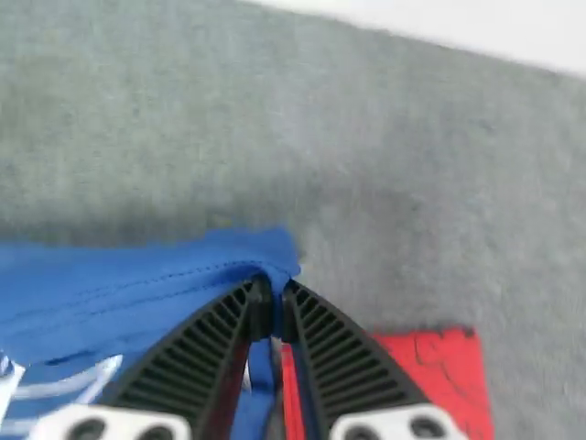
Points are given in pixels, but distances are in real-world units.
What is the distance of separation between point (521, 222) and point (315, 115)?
0.186m

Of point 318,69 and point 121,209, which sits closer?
point 121,209

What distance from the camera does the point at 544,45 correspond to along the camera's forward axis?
1.136ft

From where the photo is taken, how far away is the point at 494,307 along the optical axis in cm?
31.5

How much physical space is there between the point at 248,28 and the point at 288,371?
0.816 feet

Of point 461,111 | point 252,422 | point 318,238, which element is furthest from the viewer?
point 461,111

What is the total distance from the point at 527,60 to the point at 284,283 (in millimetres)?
344

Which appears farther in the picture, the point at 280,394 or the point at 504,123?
the point at 504,123

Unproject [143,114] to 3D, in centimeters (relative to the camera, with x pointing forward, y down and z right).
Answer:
(28.9, -7.4, -11.1)

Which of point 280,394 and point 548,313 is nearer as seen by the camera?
point 280,394

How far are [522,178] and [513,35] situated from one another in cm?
11.7

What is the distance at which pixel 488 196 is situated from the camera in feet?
1.088

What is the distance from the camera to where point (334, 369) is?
0.094 meters

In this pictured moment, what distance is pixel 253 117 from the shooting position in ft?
0.997

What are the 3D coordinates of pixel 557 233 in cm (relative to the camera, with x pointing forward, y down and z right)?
(33.8, 1.0, 20.8)

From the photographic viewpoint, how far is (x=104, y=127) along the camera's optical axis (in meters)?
0.282

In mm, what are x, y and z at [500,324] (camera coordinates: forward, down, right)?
(313, 79, 150)

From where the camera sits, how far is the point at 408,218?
0.314 m

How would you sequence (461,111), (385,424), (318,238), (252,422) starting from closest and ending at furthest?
(385,424) < (252,422) < (318,238) < (461,111)

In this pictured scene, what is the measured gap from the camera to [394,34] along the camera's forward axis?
34.1 centimetres

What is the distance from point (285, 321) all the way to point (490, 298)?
0.246 m

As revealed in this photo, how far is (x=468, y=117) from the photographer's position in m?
0.341

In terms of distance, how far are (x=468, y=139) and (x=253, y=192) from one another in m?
0.181
